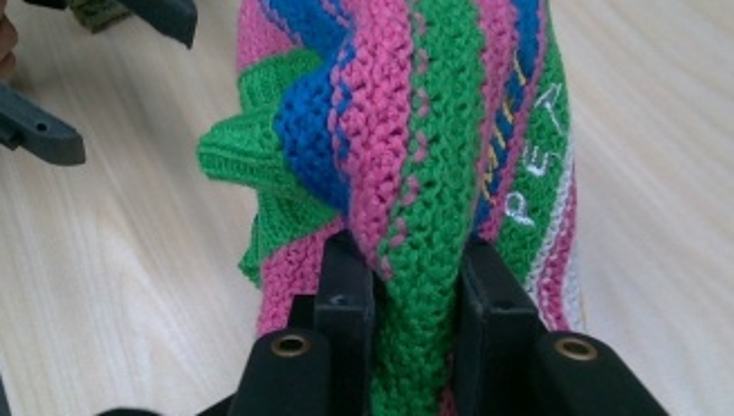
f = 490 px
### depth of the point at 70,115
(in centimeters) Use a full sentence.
The estimated depth of the point at 70,115 from the camera is 28.5 cm.

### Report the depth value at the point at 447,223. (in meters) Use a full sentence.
The distance between the lens and the point at 447,223 is 0.080 m.

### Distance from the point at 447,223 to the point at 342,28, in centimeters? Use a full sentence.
The segment joining the point at 342,28 and the point at 447,223 has a length of 4.4 cm.

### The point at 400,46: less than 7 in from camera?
yes

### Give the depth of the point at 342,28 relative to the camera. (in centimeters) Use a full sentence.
The estimated depth of the point at 342,28 from the camera is 9.5 cm.

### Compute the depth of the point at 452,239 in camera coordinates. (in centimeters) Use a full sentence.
The point at 452,239 is at a depth of 8.1 cm.

